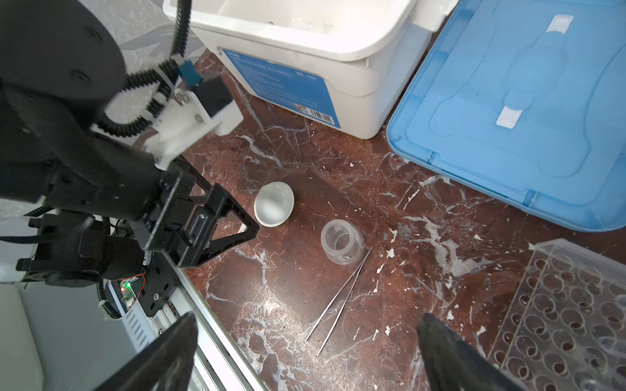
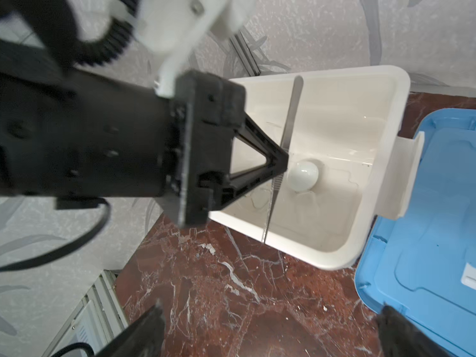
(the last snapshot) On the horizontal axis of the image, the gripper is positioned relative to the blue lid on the left.
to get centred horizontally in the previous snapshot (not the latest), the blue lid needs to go left.
